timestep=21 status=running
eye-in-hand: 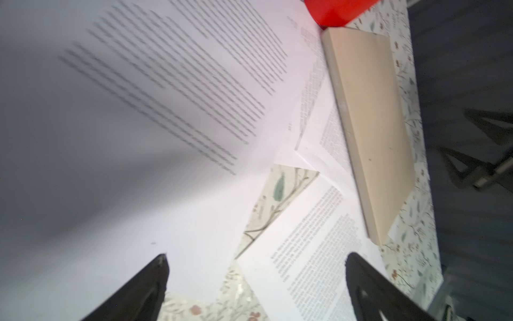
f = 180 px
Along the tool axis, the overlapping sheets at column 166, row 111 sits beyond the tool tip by 9cm.
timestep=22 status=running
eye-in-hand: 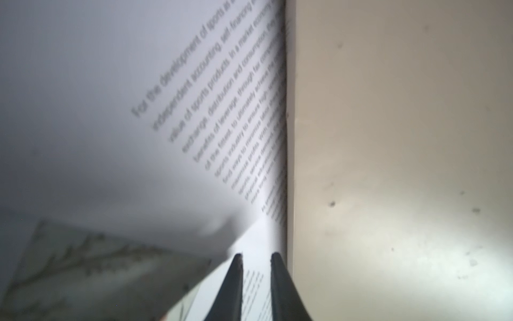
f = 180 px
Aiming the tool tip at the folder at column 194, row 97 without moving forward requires 2cm to the left and 8cm up.
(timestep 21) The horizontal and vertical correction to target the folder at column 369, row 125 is 19cm to the right and 0cm up.
